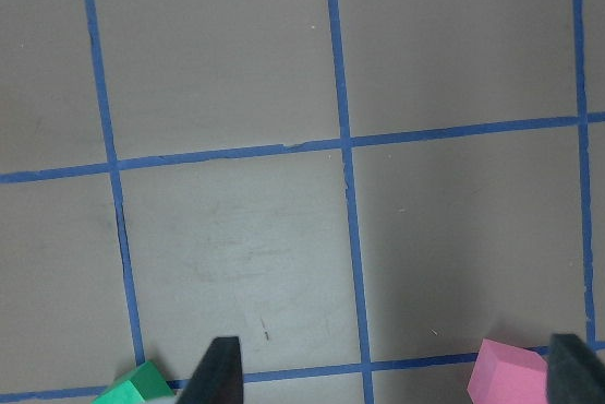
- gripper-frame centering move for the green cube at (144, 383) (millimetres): 232 to the left, 193 down
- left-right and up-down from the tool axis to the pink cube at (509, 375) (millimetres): 122 to the right, 164 down
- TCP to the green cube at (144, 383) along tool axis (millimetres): 311
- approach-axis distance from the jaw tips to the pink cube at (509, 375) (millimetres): 284
